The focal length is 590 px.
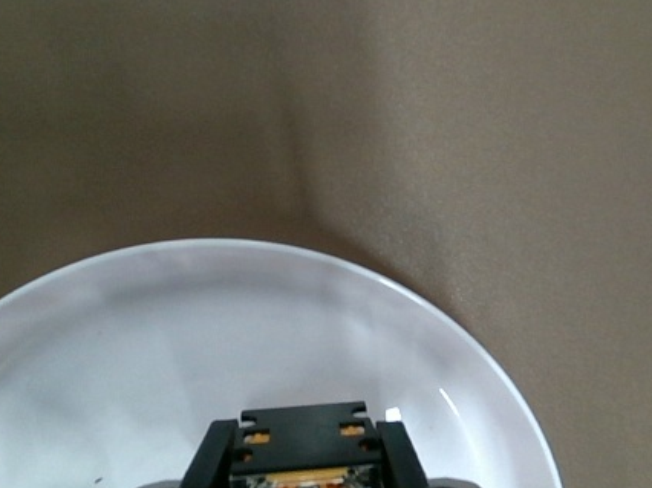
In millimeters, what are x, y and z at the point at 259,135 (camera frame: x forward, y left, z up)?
(156, 17, 28)

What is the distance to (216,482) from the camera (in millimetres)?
132

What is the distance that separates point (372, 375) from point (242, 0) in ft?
0.340

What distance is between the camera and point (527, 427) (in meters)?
0.152

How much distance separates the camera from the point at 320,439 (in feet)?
0.480

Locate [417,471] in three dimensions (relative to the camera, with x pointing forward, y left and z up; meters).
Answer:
(0.130, -0.020, -0.050)

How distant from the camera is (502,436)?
15.8cm

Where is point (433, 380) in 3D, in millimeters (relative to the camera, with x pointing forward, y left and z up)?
(157, -29, -36)

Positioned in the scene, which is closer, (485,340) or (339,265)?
(339,265)

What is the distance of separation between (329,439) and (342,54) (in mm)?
98

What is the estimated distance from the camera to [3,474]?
0.521ft

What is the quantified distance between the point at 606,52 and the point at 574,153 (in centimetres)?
2.9

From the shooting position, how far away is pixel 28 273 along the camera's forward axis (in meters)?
0.157

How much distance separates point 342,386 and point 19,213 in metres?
0.096

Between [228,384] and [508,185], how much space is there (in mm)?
93

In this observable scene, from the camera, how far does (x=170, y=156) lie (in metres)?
0.155

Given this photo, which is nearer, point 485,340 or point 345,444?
point 345,444

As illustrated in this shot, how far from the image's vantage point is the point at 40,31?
150mm

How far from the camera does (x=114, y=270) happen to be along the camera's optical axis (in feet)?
0.475

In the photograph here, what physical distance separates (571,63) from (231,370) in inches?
4.86
